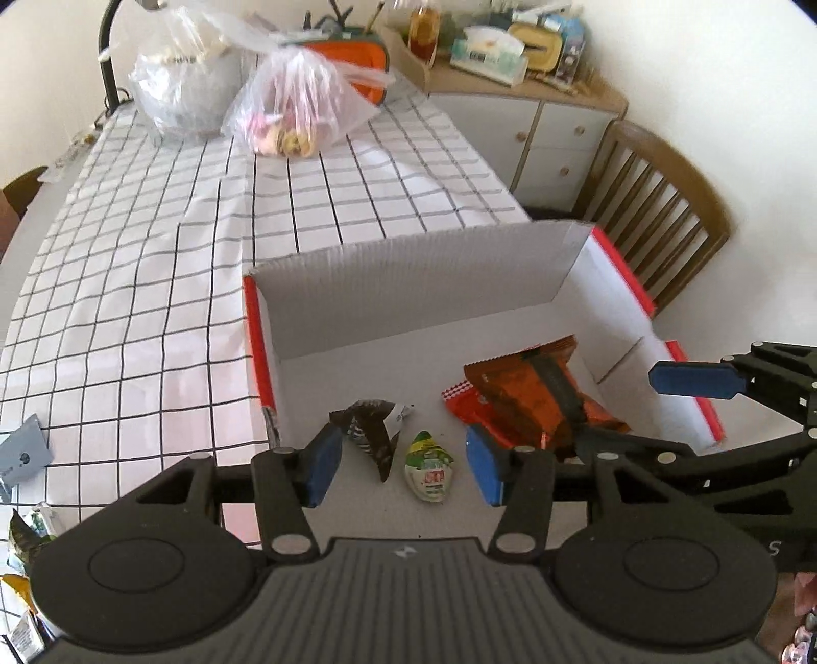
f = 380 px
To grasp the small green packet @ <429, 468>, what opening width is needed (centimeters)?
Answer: 3.5 cm
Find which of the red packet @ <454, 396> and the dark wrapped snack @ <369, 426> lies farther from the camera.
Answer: the red packet
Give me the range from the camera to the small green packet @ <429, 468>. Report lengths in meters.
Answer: 0.258 m
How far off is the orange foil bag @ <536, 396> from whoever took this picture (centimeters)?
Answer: 22.9 cm
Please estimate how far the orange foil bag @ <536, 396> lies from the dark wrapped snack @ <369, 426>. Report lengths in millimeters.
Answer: 109 mm
